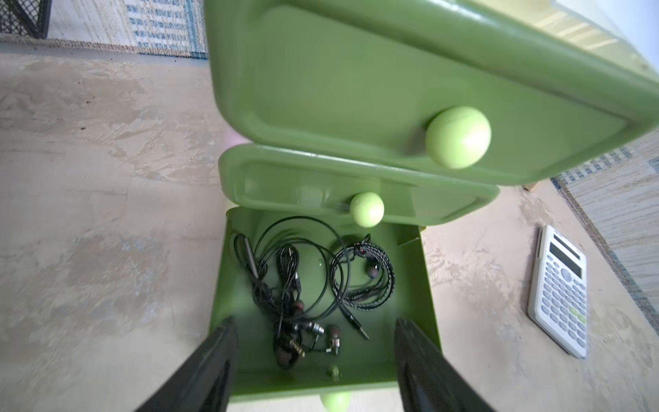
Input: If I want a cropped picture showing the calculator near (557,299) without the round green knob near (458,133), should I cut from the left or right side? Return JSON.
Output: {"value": "left"}
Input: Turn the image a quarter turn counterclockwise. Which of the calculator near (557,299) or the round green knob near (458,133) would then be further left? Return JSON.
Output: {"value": "the round green knob"}
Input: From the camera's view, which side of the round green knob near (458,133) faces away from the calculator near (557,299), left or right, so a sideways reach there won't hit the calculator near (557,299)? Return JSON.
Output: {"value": "left"}
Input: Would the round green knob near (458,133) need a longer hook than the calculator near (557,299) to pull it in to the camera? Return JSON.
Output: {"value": "no"}
